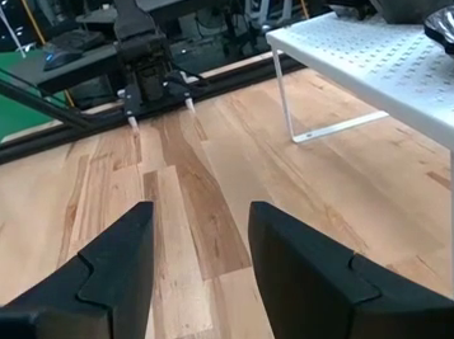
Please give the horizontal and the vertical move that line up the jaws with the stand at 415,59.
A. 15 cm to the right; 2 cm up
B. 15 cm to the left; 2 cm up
A
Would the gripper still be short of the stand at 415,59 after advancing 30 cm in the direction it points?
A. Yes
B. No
B
